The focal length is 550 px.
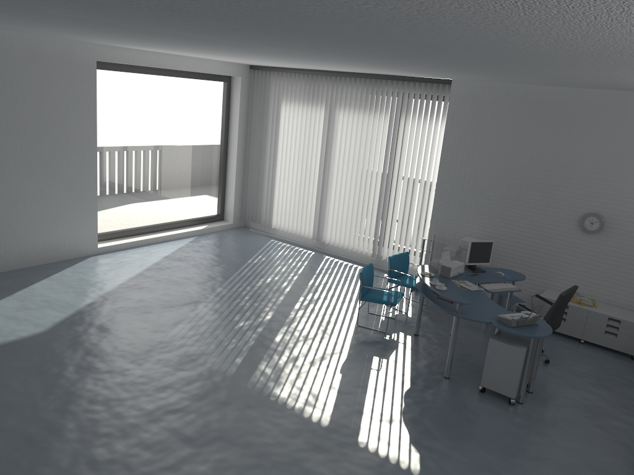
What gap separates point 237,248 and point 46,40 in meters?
4.34

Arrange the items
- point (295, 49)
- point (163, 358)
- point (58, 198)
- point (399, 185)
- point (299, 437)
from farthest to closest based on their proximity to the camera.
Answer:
point (399, 185) > point (58, 198) > point (163, 358) > point (295, 49) > point (299, 437)

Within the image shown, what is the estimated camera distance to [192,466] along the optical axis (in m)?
4.18

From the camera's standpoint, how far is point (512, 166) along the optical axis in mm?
7786

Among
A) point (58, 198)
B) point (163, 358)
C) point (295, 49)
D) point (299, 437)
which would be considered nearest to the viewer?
point (299, 437)

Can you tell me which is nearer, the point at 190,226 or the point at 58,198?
the point at 58,198

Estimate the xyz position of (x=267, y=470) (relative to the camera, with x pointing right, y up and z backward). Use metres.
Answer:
(-0.38, -1.79, -4.21)

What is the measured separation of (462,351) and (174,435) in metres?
3.58

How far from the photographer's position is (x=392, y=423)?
4973 mm

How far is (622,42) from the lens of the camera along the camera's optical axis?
105 inches

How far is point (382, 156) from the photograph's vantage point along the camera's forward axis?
9.16 metres

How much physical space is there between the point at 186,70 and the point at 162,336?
5.18m

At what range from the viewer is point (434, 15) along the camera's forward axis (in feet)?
7.81

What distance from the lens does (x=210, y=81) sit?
1023 centimetres

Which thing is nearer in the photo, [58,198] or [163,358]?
[163,358]

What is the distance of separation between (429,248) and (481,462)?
4.29 metres

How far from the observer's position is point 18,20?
497cm

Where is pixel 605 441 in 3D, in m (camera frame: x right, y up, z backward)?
(2.63, -1.87, -5.02)

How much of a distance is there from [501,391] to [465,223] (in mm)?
3327

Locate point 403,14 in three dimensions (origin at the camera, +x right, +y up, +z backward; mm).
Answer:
(385, 995, -2448)

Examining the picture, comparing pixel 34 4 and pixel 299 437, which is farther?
pixel 299 437

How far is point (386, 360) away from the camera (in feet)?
20.2

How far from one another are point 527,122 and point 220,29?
506 cm
